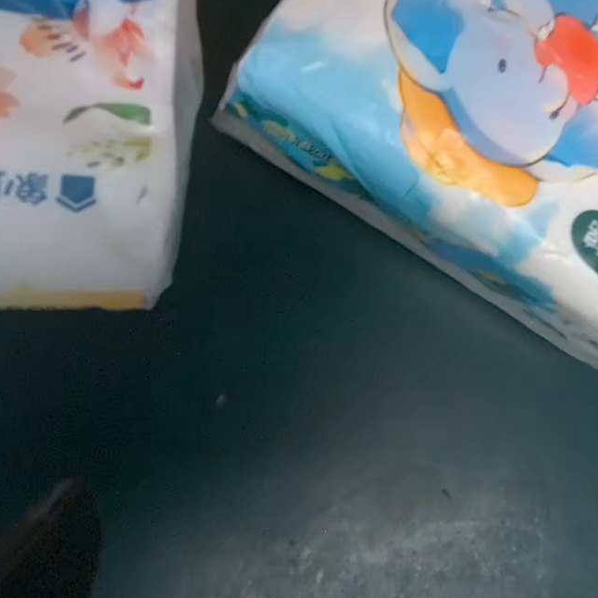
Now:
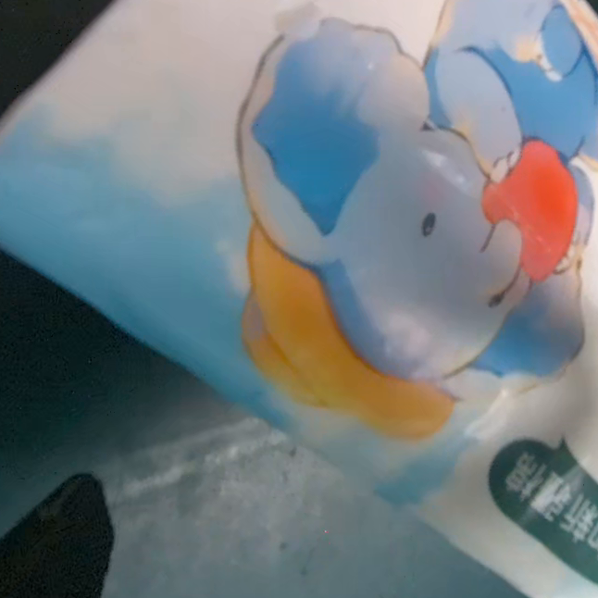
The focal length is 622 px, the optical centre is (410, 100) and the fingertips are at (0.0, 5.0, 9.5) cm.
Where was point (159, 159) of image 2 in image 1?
[344, 36]
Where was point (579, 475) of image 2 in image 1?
out of view
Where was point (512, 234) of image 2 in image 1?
[559, 72]
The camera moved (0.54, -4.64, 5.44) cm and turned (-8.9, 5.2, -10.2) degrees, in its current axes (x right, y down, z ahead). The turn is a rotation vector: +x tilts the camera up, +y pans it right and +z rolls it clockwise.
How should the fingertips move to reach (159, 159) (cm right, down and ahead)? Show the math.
In image 1: (344, 36)
Lens distortion: small
Without the rotation = (344, 36) rotated by (8.9, -5.2, 10.2) degrees = (305, -82)
Disparity in y = -82 - 159 = -241 px
Pixels from centre = -82 - 100 = -182 px
Depth = (focal length * move down - pixels from centre * move ahead) / disparity = (622 * (-4.64) - (-182) * 5.44) / (-241) = (-2886.08 - (-990.08)) / (-241) = -1896 / (-241) = 7.9 cm
Right of the camera = (x - centre x) * depth / focal length = (159 - 410) * 7.9 / 622 = -3.2 cm
Down from the camera = (y - centre y) * depth / focal length = (159 - 100) * 7.9 / 622 = 0.7 cm
Offset = (right, down, depth) - fingertips = (-3.2, 0.7, 7.9) - (0.0, 5.0, 9.5) = (-3.2, -4.3, -1.6) cm
Between the fingers? no
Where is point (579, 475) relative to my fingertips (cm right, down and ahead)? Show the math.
In image 1: out of view, so can't triangulate
Depth by eye: about 11.5 cm
Right of the camera: about 3.1 cm
Down from the camera: about 6.5 cm
Offset = (right, down, depth) - fingertips = (3.1, 6.5, 11.5) - (0.0, 5.0, 9.5) = (3.1, 1.5, 2.0) cm
Between the fingers? no
